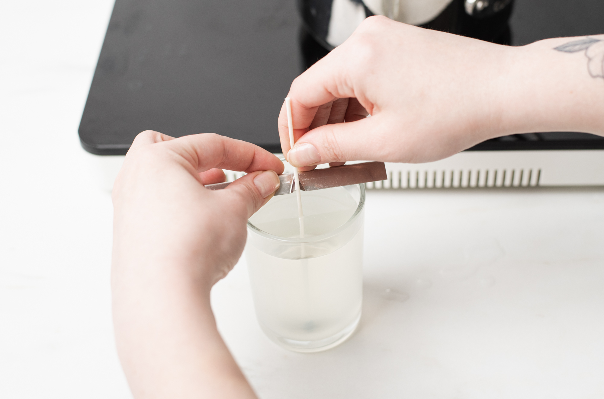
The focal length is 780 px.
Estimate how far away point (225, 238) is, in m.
0.422
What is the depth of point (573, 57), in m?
0.466
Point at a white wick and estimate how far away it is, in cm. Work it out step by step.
Location: (294, 169)
Edges: (287, 97), (303, 237)
Apparent size = sqrt((303 - 287)**2 + (237 - 97)**2) = 141 px
Actual size ~ 8.6 cm
Distance = focal length * actual size / apparent size = 780 * 8.6 / 141 = 47.6 cm
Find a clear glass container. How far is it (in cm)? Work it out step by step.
Location: (308, 268)
Edges: (299, 351), (316, 190)
Apparent size = sqrt((316 - 299)**2 + (351 - 190)**2) = 162 px
Actual size ~ 10.4 cm
Distance = focal length * actual size / apparent size = 780 * 10.4 / 162 = 50.1 cm
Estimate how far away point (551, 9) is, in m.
0.679
